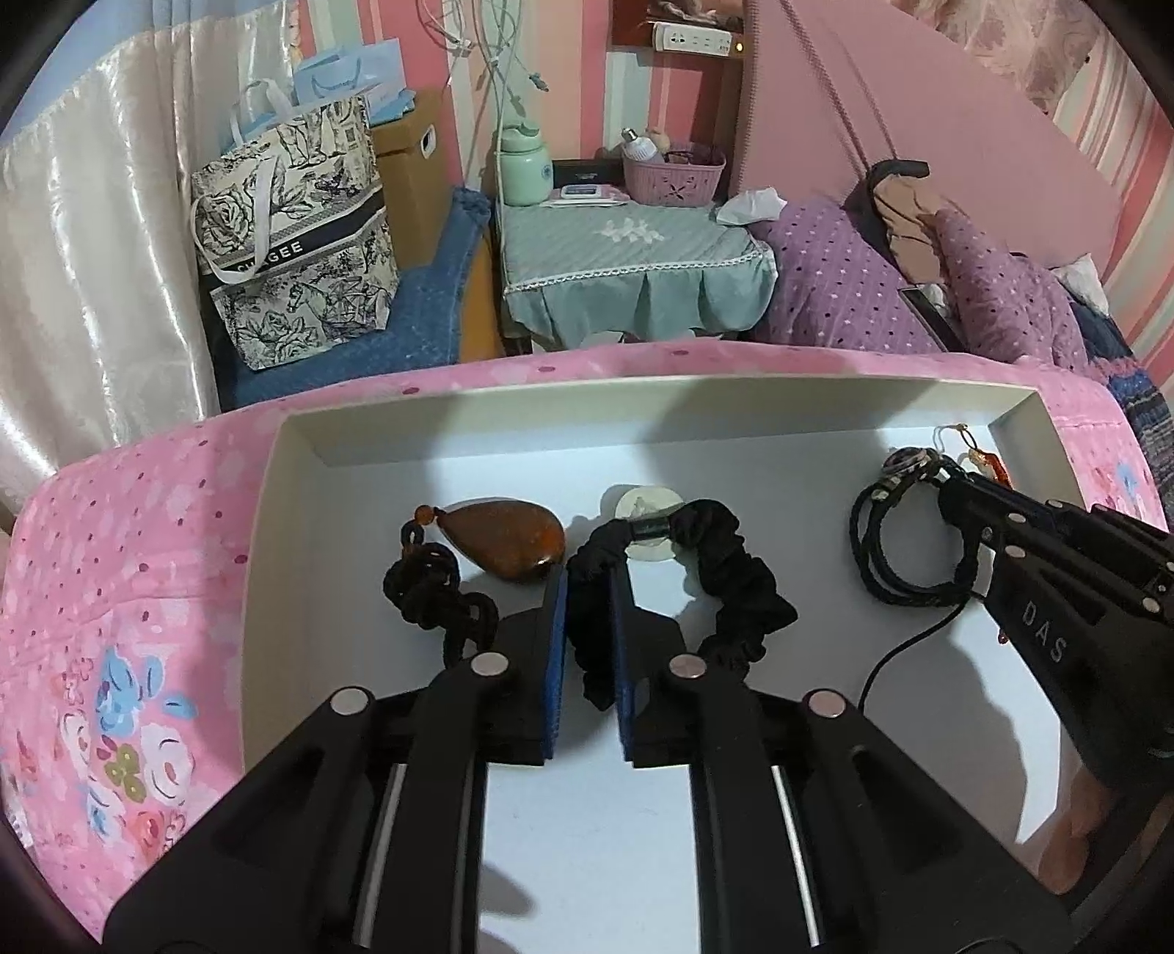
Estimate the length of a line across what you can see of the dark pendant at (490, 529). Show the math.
True size ≈ 2.2 cm
Opposite edges: (490, 500), (490, 573)
Size in pixels = 573 − 500 = 73 px
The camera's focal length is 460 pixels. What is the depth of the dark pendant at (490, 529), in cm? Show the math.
Depth = focal length × true size ÷ size in pixels = 460 × 2.2 ÷ 73 = 13.9 cm
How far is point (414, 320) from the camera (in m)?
0.570
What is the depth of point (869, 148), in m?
0.616
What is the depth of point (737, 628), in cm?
11.6
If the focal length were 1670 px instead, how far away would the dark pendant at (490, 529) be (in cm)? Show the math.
Depth = focal length × true size ÷ size in pixels = 1670 × 2.2 ÷ 73 = 50.3 cm
